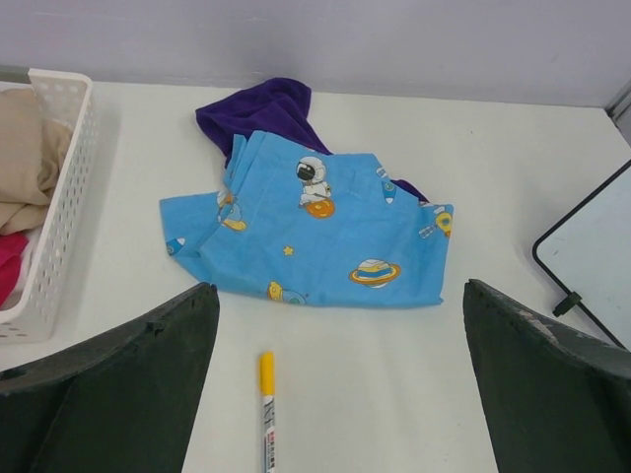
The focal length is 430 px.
Check whether the point at column 281, row 22 lies at a greater depth than the marker at column 266, row 414.
Answer:
Yes
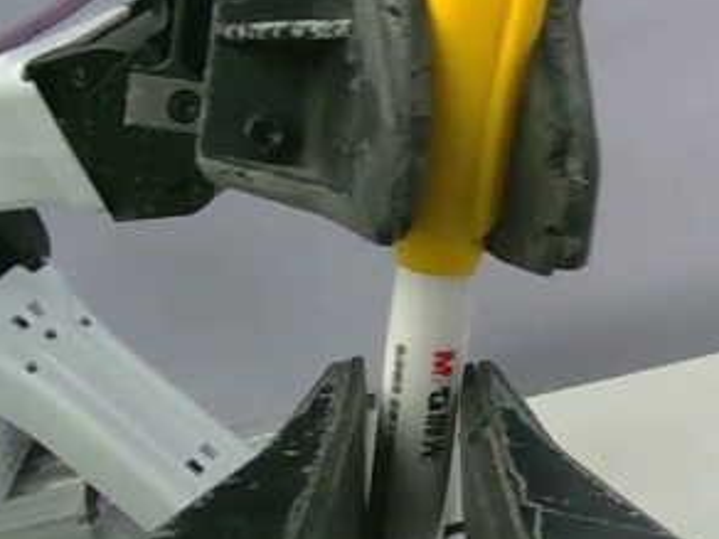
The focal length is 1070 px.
Check whether the point at column 136, row 237 lies at a greater depth than the point at column 72, row 360.
Answer:
Yes
